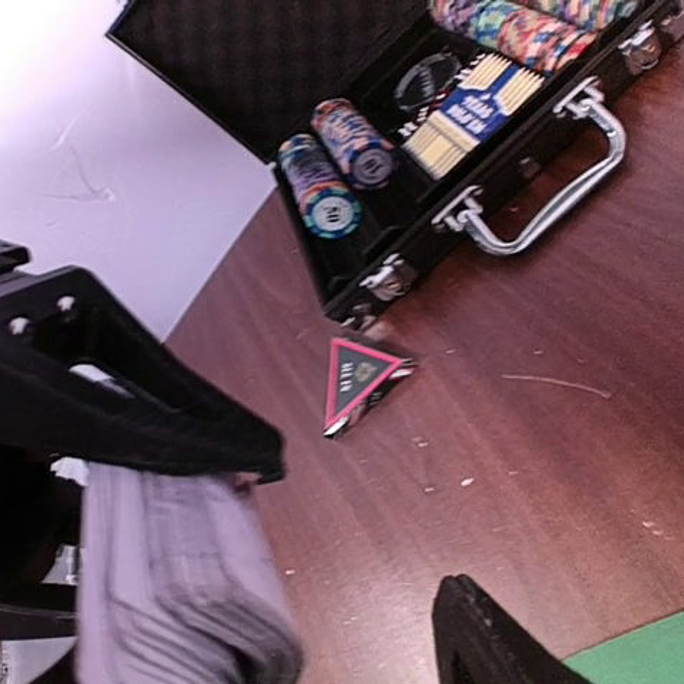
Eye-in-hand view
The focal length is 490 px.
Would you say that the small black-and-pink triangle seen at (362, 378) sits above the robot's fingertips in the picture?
Yes.
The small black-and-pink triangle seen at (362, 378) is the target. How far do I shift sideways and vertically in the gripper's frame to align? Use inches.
It's 1.5 inches right and 1.7 inches down.
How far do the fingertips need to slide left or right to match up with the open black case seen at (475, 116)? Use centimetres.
10.9 centimetres right.
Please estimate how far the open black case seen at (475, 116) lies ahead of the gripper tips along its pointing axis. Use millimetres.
233 millimetres more.
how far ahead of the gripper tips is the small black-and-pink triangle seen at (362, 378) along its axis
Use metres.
About 0.187 metres, forward only.
